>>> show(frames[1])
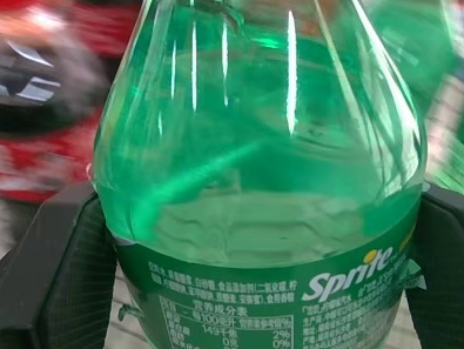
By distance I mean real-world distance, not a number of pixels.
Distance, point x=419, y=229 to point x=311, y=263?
Close to 2.9 cm.

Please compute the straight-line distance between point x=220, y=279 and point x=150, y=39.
Looks like 3.9 cm.

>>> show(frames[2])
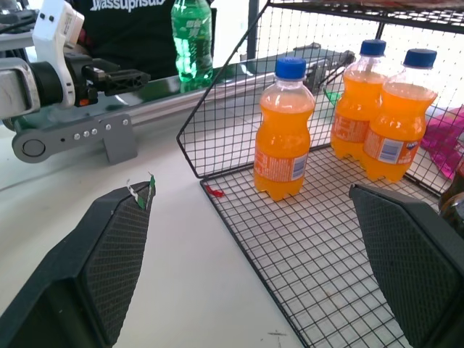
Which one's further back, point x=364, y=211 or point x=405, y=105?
point x=405, y=105

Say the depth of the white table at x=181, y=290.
Maybe 24.6 cm.

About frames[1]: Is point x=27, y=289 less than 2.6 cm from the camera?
no

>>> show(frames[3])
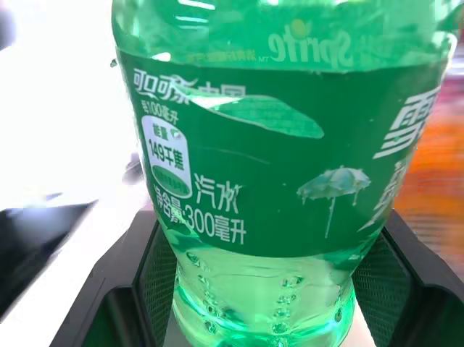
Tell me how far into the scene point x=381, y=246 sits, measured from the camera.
Point x=381, y=246 sits about 6.9 cm away.

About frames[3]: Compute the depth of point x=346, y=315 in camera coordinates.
About 7.8 cm from the camera.

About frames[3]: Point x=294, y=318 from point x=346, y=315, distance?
I'd say 1.8 cm.

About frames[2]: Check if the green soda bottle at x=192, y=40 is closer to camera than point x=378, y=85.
no

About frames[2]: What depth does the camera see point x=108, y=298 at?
The camera is 6.5 cm from point x=108, y=298.

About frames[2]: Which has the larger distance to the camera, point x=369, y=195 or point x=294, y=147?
The farther one is point x=294, y=147.

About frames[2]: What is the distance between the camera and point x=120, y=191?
Close to 8.1 cm.

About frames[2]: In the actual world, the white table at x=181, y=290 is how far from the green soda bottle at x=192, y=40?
38.1 cm

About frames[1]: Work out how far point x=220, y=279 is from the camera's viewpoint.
6.8 cm or so.

